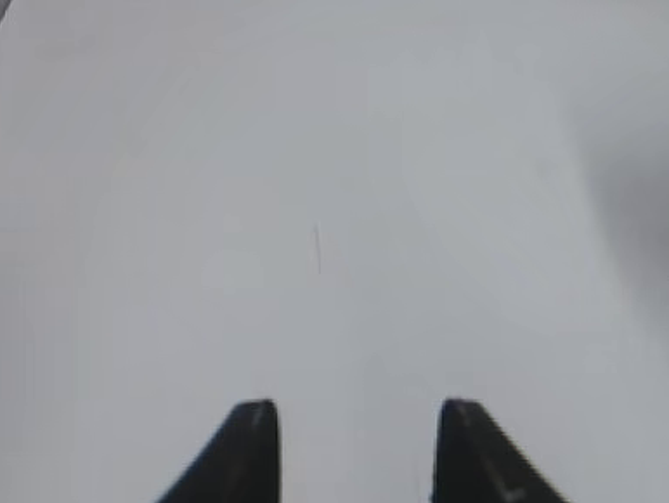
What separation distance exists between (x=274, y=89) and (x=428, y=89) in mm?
105

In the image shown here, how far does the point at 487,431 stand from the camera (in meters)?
0.104

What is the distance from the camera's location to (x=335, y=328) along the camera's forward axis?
44.4cm

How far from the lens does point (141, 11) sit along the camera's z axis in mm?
653

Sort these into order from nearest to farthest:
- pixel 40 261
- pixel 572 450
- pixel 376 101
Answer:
1. pixel 572 450
2. pixel 40 261
3. pixel 376 101

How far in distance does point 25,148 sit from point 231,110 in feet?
0.442

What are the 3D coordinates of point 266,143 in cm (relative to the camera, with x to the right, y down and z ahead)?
(-4.4, -7.0, 54.5)

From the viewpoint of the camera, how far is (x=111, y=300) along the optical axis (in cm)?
46.4

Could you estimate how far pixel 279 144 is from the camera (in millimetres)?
543

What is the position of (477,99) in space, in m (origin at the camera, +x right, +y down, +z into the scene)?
(0.095, -0.101, 0.563)

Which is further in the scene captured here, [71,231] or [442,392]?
[71,231]

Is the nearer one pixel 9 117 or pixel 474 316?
pixel 474 316

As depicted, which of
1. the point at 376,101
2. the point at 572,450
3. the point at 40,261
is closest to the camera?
the point at 572,450

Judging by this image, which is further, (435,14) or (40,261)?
(435,14)

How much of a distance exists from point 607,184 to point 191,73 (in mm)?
291

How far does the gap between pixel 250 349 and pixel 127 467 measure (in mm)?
82

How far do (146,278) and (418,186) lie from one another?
0.553 ft

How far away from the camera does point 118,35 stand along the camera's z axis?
63.3 centimetres

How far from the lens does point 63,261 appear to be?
48.5cm

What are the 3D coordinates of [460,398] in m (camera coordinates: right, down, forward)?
(0.061, 0.071, 0.413)

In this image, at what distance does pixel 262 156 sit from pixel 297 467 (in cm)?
21.6

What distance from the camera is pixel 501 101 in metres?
0.560

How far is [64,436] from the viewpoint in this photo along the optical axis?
410 millimetres
